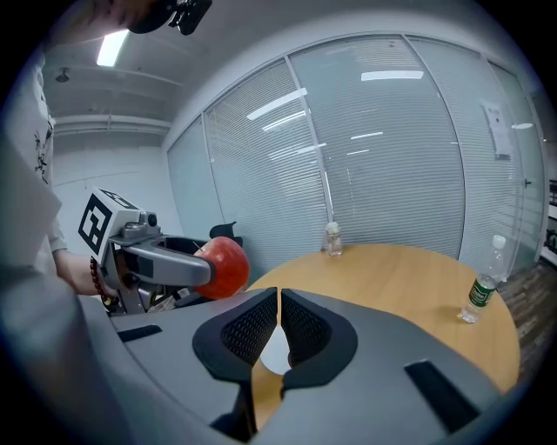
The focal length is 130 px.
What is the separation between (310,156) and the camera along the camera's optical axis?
0.857 m

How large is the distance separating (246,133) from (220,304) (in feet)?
4.170

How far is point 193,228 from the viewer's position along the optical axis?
5.327 feet

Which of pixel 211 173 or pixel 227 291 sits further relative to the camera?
pixel 211 173

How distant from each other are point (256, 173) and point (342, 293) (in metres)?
1.013

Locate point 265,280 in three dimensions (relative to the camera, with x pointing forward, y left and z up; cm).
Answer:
(60.7, 7.2, -28.4)

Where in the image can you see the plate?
[272, 351]

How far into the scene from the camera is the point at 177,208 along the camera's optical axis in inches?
67.72

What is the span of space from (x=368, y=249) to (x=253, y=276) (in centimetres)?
113.4

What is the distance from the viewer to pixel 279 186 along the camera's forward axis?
3.277 ft

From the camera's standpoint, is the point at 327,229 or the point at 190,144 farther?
the point at 190,144

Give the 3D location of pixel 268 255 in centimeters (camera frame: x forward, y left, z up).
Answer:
(119.5, 10.5, -31.5)

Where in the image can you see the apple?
(224,267)

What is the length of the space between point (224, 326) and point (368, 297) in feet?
1.553

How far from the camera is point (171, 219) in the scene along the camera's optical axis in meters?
1.682

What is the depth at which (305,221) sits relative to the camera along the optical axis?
98.4 cm

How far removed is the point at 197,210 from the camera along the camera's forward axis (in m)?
1.504

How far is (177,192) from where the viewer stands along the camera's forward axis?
1.640 m

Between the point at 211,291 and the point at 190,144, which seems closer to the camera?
the point at 211,291
